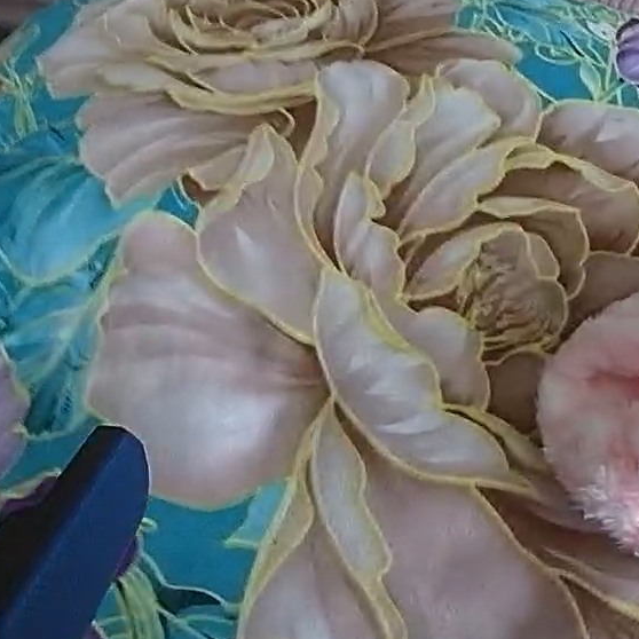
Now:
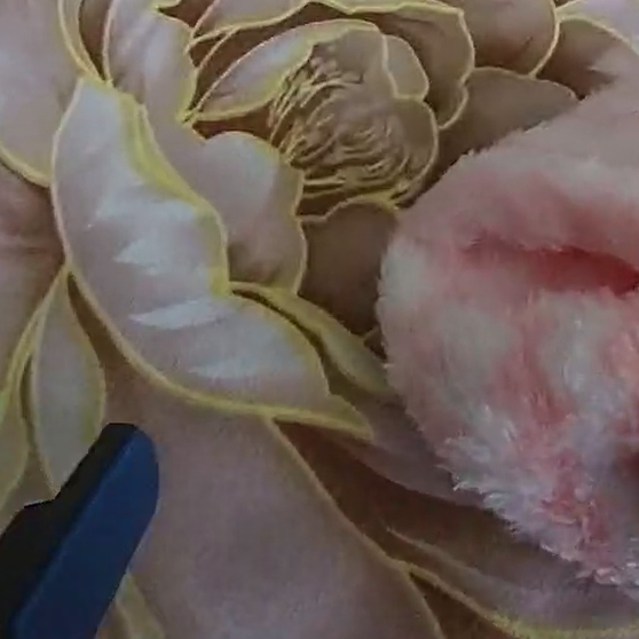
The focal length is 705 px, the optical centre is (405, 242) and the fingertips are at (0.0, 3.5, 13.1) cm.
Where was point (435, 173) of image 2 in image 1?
[567, 331]
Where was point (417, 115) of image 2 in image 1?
[553, 290]
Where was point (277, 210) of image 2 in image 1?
[469, 358]
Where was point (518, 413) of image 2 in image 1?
[619, 469]
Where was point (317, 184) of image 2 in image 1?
[492, 341]
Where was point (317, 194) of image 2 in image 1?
[493, 347]
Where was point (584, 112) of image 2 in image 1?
out of view
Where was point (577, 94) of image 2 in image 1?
out of view
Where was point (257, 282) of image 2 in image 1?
[460, 404]
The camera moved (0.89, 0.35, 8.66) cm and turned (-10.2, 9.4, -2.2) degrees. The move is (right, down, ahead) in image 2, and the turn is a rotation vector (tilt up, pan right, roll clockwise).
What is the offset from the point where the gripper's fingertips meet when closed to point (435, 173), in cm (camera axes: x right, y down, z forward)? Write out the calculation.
In image 1: (567, 331)
Lens distortion: too large to triangulate
Depth ~ 15.6 cm
Right of the camera = (x - centre x) * depth / focal length = (435 - 405) * 15.6 / 705 = 0.7 cm
Down from the camera = (y - centre y) * depth / focal length = (173 - 242) * 15.6 / 705 = -1.5 cm
Offset = (right, down, depth) - fingertips = (0.7, -1.5, 15.6) - (0.0, 3.5, 13.1) = (0.7, -5.0, 2.5) cm
Between the fingers? no
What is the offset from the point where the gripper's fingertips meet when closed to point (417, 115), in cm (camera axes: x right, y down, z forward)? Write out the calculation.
In image 1: (553, 290)
Lens distortion: small
Without the rotation = (553, 290) rotated by (10.2, -9.4, 2.2) degrees = (436, 168)
Disparity in y = 168 - 115 = 53 px
Pixels from centre = 168 - 242 = -74 px
Depth = (focal length * move down - pixels from centre * move ahead) / disparity = (705 * 0.35 - (-74) * 8.66) / 53 = (246.75 - (-640.84)) / 53 = 887.59 / 53 = 16.7 cm
Right of the camera = (x - centre x) * depth / focal length = (417 - 405) * 16.7 / 705 = 0.3 cm
Down from the camera = (y - centre y) * depth / focal length = (115 - 242) * 16.7 / 705 = -3.0 cm
Offset = (right, down, depth) - fingertips = (0.3, -3.0, 16.7) - (0.0, 3.5, 13.1) = (0.3, -6.5, 3.6) cm
Between the fingers? no
